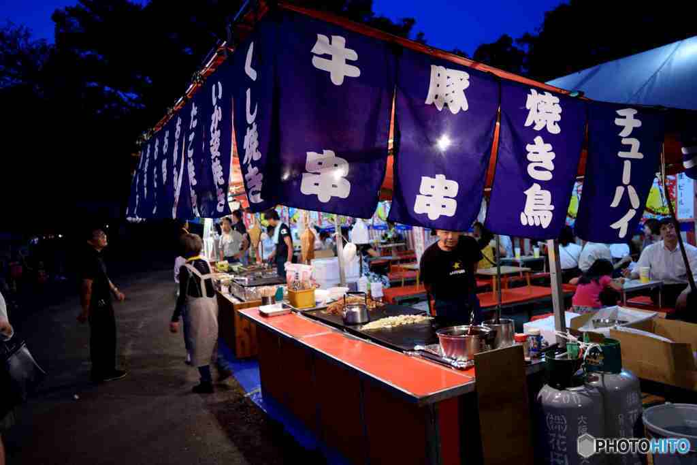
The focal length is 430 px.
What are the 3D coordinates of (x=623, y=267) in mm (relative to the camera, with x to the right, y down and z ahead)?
(6648, 838, 10266)

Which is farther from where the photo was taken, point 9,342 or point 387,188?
point 387,188

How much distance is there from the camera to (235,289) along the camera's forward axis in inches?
334

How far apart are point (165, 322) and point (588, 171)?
1088 cm

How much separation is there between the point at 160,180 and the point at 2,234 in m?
19.9

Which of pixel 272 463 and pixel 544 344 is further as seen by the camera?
pixel 272 463

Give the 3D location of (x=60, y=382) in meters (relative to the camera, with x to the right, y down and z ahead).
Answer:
(-4.98, 2.59, 7.35)

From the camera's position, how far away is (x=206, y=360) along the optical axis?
6.45m

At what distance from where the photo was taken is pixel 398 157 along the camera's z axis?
345 centimetres

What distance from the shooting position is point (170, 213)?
6.68 meters

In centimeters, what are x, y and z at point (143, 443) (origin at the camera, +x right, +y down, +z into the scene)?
(-244, 251, 505)

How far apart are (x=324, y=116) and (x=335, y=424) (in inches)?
120

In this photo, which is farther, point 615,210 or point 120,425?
point 120,425

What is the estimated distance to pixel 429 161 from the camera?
3510 mm

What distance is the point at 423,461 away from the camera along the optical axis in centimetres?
312

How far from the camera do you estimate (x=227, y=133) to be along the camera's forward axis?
418 cm

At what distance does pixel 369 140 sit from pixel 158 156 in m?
5.69

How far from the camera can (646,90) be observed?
6.92 m

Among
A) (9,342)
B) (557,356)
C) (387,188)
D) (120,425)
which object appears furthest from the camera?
(387,188)

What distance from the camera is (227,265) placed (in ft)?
37.6

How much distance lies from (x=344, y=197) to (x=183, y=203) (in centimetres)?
340

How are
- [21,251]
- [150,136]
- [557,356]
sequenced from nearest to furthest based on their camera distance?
[557,356]
[150,136]
[21,251]

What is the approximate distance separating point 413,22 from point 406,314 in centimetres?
2747
